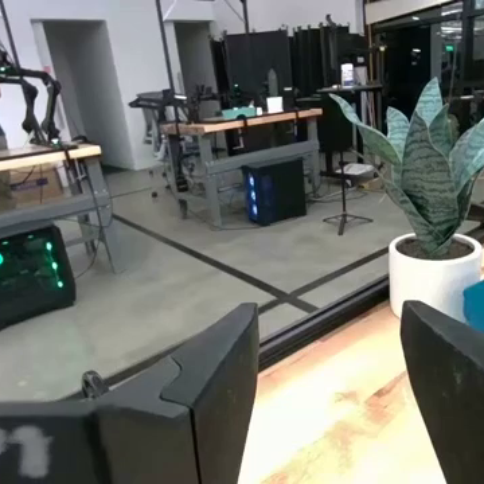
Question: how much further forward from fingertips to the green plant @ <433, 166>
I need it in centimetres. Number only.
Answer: 28.5

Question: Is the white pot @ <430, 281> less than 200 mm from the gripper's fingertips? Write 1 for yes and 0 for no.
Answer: 0

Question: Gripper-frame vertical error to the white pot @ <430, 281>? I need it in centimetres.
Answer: 12.6 down

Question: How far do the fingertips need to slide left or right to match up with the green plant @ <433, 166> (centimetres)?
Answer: 11.0 right

